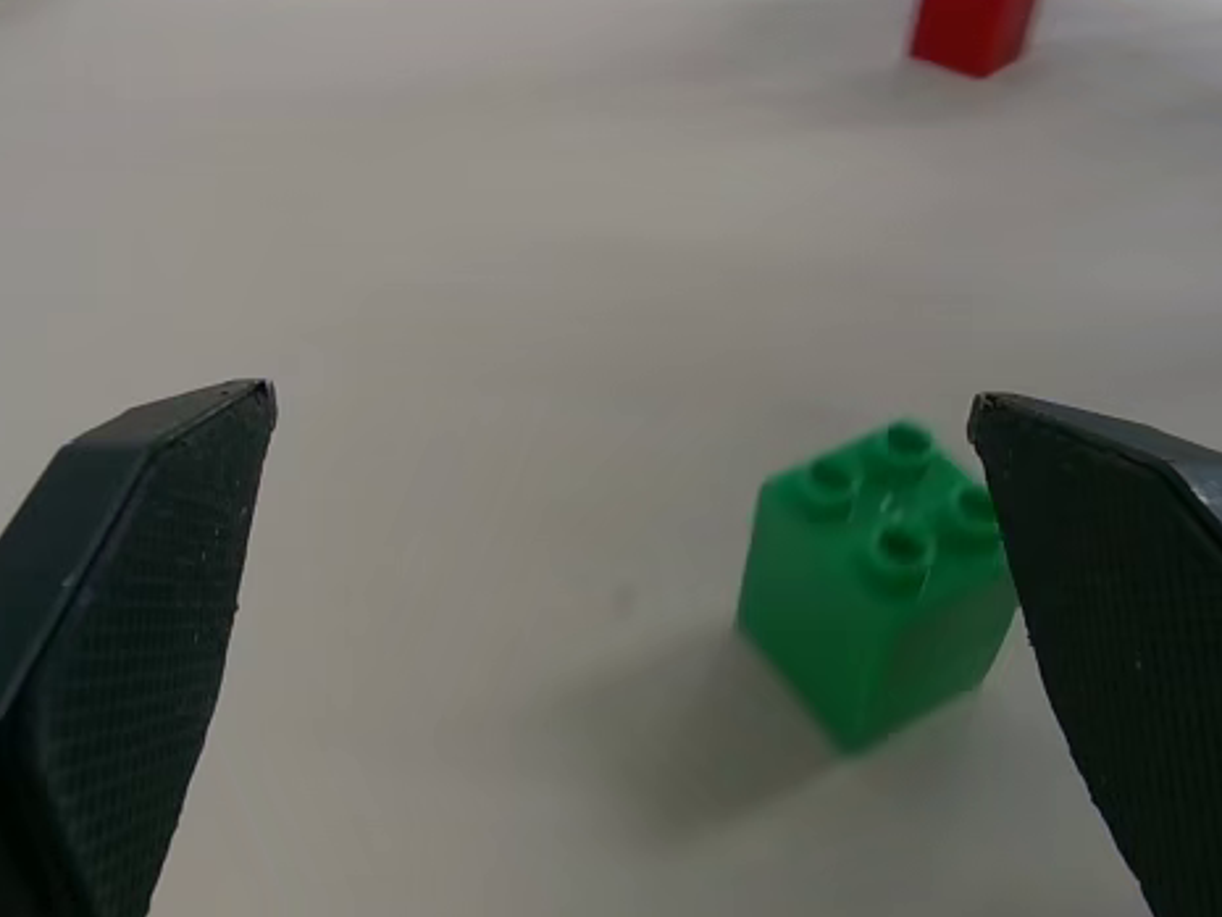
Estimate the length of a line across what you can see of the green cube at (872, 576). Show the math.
Real span ~ 4.6 cm
Edge pixels: (809, 463), (942, 701)
Span in the image = sqrt((942 - 809)**2 + (701 - 463)**2) = 273 px
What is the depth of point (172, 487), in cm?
7.5
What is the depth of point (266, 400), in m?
0.102
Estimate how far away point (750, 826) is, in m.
0.159
